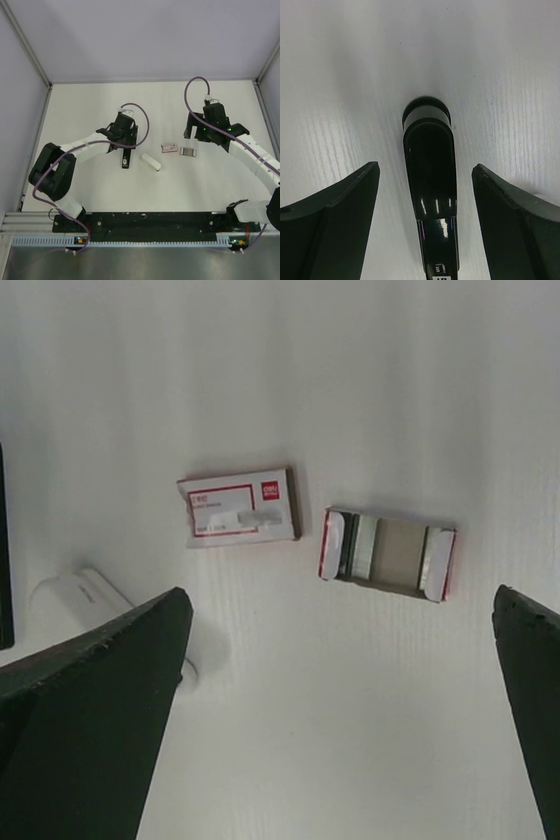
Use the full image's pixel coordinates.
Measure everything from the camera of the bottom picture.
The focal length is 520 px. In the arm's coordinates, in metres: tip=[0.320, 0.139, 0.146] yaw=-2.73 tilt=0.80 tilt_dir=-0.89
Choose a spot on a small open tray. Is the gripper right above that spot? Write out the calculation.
Small open tray: pixel (385, 555)
Spot straight below the gripper: (407, 543)
Offset right in the picture ≈ -0.011 m
Offset up in the picture ≈ -0.006 m
Picture right, in the arm's axes = (cos(yaw), sin(yaw)) = (cos(-2.73), sin(-2.73)) = (-0.916, -0.400)
Picture up, in the arm's axes = (-sin(yaw), cos(yaw)) = (0.400, -0.916)
Move = offset right × picture right + offset up × picture up = -0.011 × (-0.916, -0.400) + (-0.006) × (0.400, -0.916) = (0.008, 0.010) m
New position = tip + move = (0.320, 0.139) + (0.008, 0.010) = (0.328, 0.149) m
Distance to move = √(0.008² + 0.010²) = 0.013 m
Lined up (within 0.02 m)? 0.013 < 0.02, so yes
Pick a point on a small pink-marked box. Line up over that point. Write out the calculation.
Small pink-marked box: pixel (240, 507)
Spot straight below the gripper: (407, 543)
Offset right in the picture ≈ -0.091 m
Offset up in the picture ≈ 0.018 m
Picture right, in the arm's axes = (cos(yaw), sin(yaw)) = (cos(-2.73), sin(-2.73)) = (-0.916, -0.400)
Picture up, in the arm's axes = (-sin(yaw), cos(yaw)) = (0.400, -0.916)
Move = offset right × picture right + offset up × picture up = -0.091 × (-0.916, -0.400) + 0.018 × (0.400, -0.916) = (0.091, 0.020) m
New position = tip + move = (0.320, 0.139) + (0.091, 0.020) = (0.411, 0.159) m
Distance to move = √(0.091² + 0.020²) = 0.093 m
Lined up already (within 0.02 m)? 0.093 ≥ 0.02, so no
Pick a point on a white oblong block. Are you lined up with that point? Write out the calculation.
White oblong block: pixel (90, 595)
Spot straight below the gripper: (407, 543)
Offset right in the picture ≈ -0.188 m
Offset up in the picture ≈ -0.037 m
Picture right, in the arm's axes = (cos(yaw), sin(yaw)) = (cos(-2.73), sin(-2.73)) = (-0.916, -0.400)
Picture up, in the arm's axes = (-sin(yaw), cos(yaw)) = (0.400, -0.916)
Move = offset right × picture right + offset up × picture up = -0.188 × (-0.916, -0.400) + (-0.037) × (0.400, -0.916) = (0.157, 0.109) m
New position = tip + move = (0.320, 0.139) + (0.157, 0.109) = (0.477, 0.248) m
Distance to move = √(0.157² + 0.109²) = 0.191 m
Lined up (within 0.02 m)? 0.191 ≥ 0.02, so no
